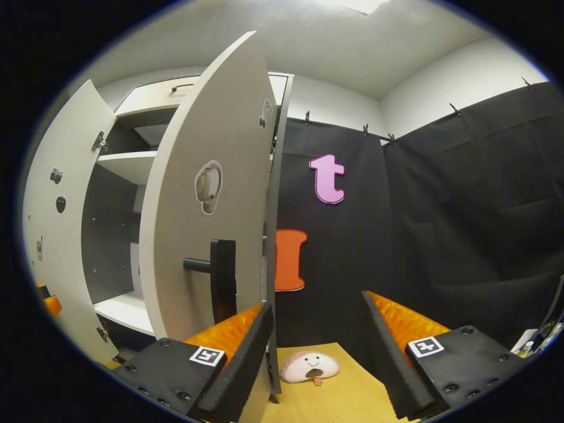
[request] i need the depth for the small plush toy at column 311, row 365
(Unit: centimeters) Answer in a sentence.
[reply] The z-distance from the camera to the small plush toy at column 311, row 365 is 45.8 cm.
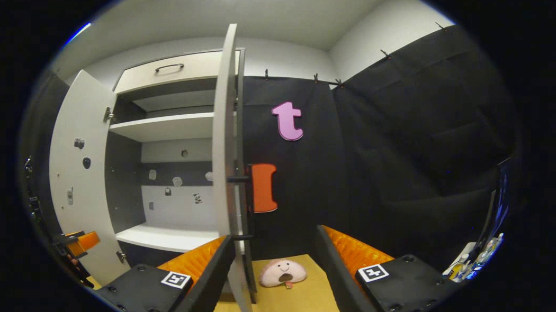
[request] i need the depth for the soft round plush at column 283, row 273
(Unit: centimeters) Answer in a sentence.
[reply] The z-distance from the camera to the soft round plush at column 283, row 273 is 59.2 cm.
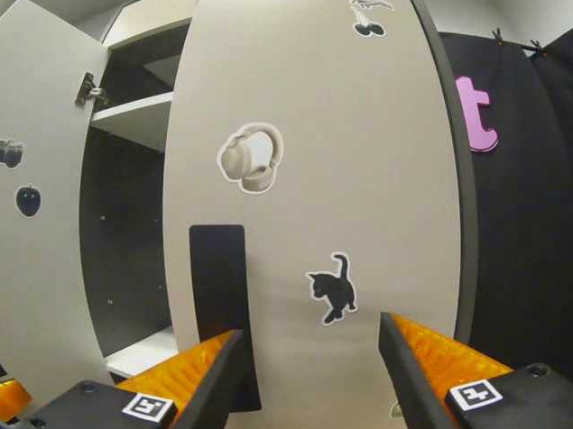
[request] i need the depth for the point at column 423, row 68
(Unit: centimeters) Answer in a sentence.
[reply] The z-distance from the camera to the point at column 423, row 68 is 23.5 cm.
